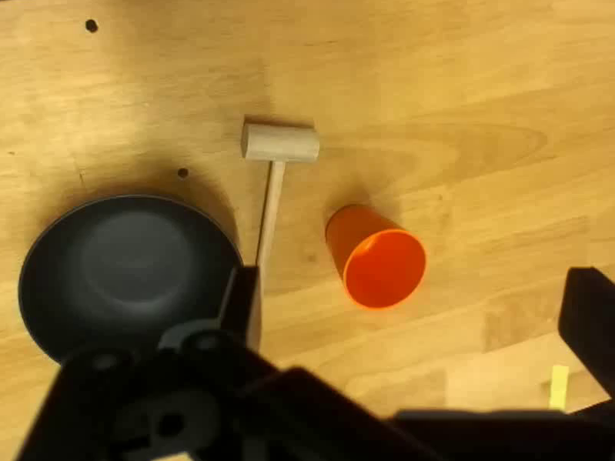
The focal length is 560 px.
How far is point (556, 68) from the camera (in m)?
0.55
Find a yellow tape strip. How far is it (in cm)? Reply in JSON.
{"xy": [557, 386], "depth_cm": 74.0}
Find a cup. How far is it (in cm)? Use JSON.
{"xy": [380, 259], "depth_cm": 54.8}
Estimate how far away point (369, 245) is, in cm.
55.9
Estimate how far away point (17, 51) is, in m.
0.42
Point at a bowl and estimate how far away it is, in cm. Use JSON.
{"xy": [131, 275], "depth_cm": 50.8}
